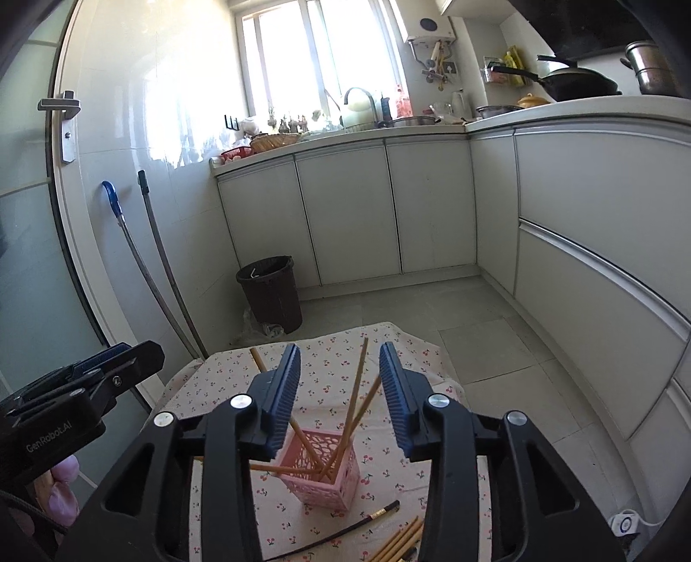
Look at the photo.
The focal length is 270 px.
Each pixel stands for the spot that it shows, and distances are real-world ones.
direct distance pixel (262, 141)–pixel (418, 95): 104.3 cm
camera-to-pixel (325, 121) distance: 149.9 cm
larger camera distance pixel (438, 297) or pixel (515, 378): pixel (438, 297)
pixel (242, 190) z-depth: 113.9 cm
